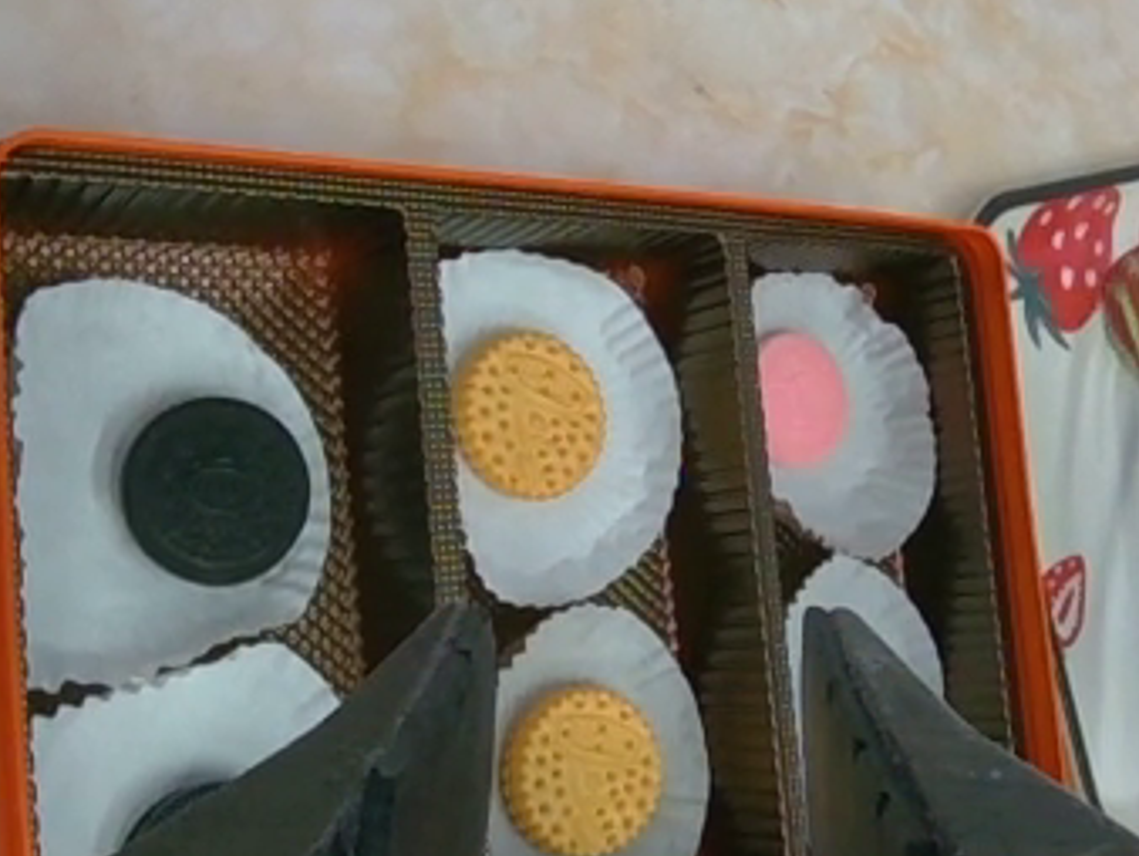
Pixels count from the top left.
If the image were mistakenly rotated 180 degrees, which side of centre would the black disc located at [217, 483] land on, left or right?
Right
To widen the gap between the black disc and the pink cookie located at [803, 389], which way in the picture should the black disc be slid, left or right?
Left
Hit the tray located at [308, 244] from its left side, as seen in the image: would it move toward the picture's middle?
Yes
